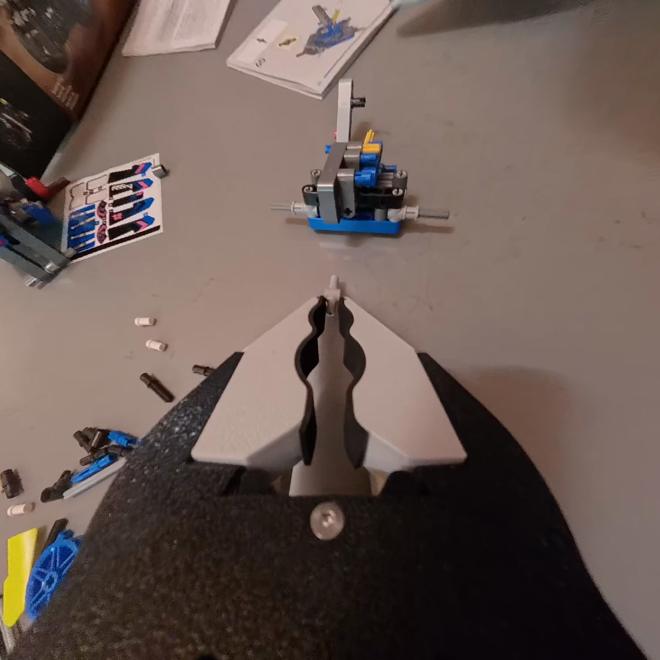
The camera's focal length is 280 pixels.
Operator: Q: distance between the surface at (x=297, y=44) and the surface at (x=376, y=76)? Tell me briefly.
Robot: I'd say 8.0 centimeters.
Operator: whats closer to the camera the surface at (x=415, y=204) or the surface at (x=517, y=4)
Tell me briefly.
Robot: The surface at (x=415, y=204) is closest.
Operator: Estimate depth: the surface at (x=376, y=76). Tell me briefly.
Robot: 20.6 centimeters.
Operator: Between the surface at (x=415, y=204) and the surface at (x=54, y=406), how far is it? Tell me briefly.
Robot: Roughly 25.7 centimeters in a straight line.
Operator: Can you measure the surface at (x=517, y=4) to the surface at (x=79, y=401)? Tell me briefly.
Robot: Looks like 40.5 centimeters.
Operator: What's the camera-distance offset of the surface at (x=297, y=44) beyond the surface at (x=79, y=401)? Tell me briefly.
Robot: Roughly 5.7 centimeters.
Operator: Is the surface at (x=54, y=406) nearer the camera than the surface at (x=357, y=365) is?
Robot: Nope.
